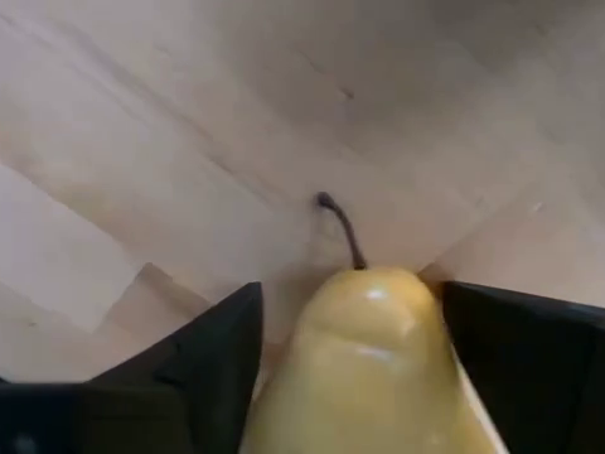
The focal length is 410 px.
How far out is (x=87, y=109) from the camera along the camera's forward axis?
0.320ft

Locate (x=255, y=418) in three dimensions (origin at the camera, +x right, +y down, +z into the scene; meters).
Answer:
(-0.011, 0.044, 0.094)

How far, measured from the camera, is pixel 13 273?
12.9 cm

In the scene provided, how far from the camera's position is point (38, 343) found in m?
0.145

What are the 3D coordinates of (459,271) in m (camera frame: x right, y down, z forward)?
(0.041, 0.012, 0.105)

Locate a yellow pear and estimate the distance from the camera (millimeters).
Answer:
[371,366], 87 millimeters

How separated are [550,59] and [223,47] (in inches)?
2.59

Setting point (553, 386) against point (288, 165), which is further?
point (288, 165)

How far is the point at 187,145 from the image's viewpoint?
0.099 meters

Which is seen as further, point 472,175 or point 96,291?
point 96,291

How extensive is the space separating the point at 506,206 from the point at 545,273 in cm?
2.3

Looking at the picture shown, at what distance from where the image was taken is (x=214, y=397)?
0.220ft

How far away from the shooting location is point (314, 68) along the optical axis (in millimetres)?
85

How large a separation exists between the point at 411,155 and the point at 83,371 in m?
0.137

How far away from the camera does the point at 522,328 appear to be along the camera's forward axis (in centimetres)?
7.3

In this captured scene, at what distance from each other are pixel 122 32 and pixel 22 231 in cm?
6.8

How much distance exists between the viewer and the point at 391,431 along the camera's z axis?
3.36 inches

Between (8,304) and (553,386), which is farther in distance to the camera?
(8,304)
